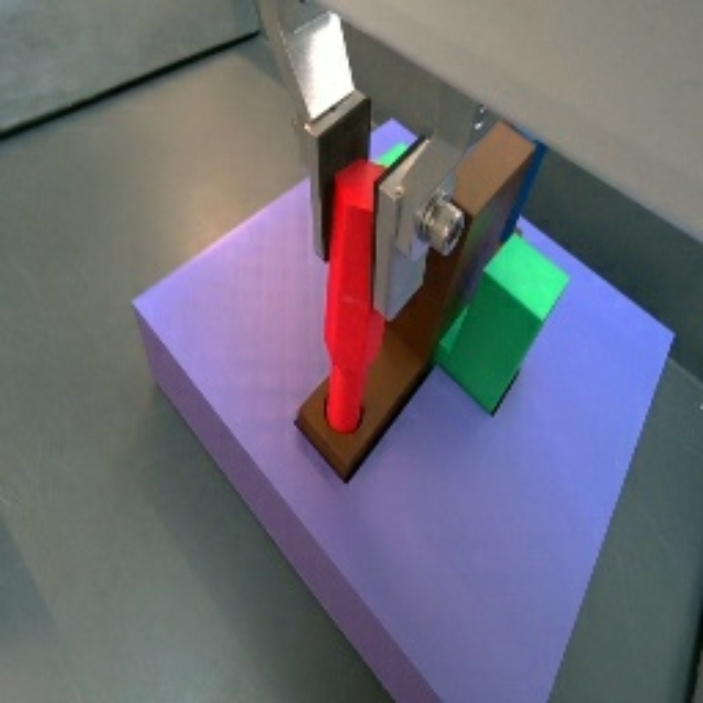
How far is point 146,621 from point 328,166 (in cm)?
18.1

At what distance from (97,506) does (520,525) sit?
213 mm

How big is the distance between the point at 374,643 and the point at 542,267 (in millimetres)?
145

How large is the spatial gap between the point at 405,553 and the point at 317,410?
60 mm

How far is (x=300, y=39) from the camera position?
0.118m

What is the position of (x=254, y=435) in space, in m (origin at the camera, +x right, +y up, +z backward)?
(-0.041, -0.029, -0.198)

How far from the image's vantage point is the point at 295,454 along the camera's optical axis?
0.196 metres

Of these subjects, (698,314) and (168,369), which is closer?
(168,369)

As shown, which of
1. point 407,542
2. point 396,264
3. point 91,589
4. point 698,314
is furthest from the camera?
point 698,314

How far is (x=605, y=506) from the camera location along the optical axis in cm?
20.4

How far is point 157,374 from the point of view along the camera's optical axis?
9.91 inches

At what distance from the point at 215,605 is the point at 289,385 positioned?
0.090 m

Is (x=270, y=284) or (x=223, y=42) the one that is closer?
(x=270, y=284)

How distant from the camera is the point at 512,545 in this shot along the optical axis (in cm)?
18.9

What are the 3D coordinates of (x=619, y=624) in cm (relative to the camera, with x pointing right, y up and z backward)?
(15.1, -11.3, -23.3)

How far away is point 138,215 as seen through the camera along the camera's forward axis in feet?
1.086

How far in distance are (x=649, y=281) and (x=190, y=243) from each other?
355 mm

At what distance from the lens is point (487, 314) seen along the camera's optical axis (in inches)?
7.72

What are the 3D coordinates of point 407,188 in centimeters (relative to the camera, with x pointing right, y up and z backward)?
(1.7, 3.3, -11.4)

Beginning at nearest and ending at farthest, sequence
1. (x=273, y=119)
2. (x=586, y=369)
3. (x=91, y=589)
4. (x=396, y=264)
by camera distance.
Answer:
(x=396, y=264) < (x=91, y=589) < (x=586, y=369) < (x=273, y=119)

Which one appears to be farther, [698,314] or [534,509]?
[698,314]

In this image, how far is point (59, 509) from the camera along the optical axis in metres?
0.222

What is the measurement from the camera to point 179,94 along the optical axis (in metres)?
0.417
